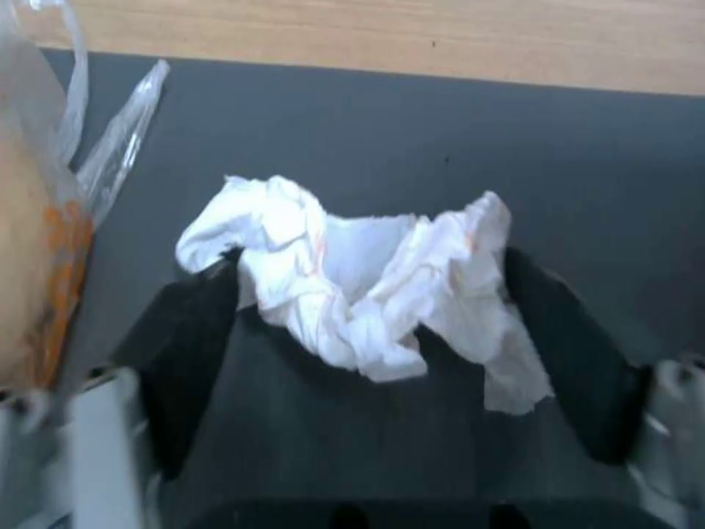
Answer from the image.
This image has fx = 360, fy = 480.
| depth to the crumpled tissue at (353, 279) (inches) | 5 |
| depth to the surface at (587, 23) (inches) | 11 |
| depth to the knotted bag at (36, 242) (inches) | 4 |
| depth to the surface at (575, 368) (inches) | 4 |
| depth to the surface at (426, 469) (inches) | 4 |
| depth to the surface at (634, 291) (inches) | 6 |
